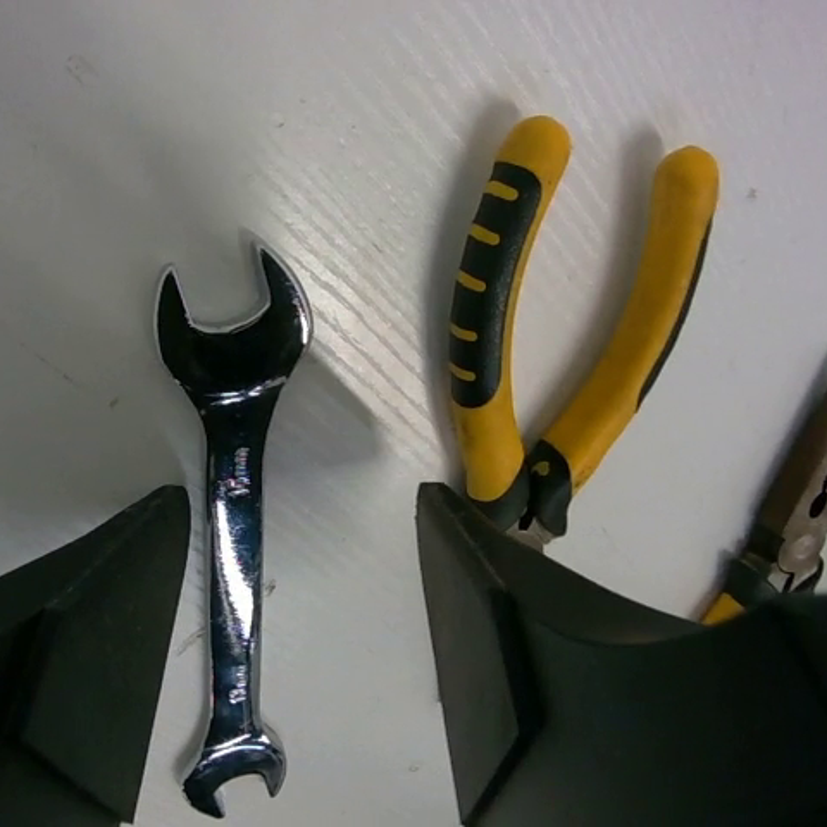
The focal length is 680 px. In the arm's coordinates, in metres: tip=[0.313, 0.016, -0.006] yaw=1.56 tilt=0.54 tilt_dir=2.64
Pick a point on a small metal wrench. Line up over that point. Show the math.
Small metal wrench: at (230, 536)
Going straight down, the gripper lands at: (291, 482)
Error right in the image ≈ -0.015 m
Error up in the image ≈ -0.011 m
Image right, in the arm's axes = (cos(yaw), sin(yaw)) = (cos(1.56), sin(1.56)) = (0.011, 1.000)
Image up, in the arm's axes = (-sin(yaw), cos(yaw)) = (-1.000, 0.011)
Move = error right × image right + error up × image up = -0.015 × (0.011, 1.000) + (-0.011) × (-1.000, 0.011) = (0.011, -0.015) m
New position = tip + move = (0.313, 0.016) + (0.011, -0.015) = (0.324, 0.001) m
Length of the move = √(0.011² + (-0.015)²) = 0.019 m
Lined up already (within 0.02 m)? 0.019 < 0.02, so yes
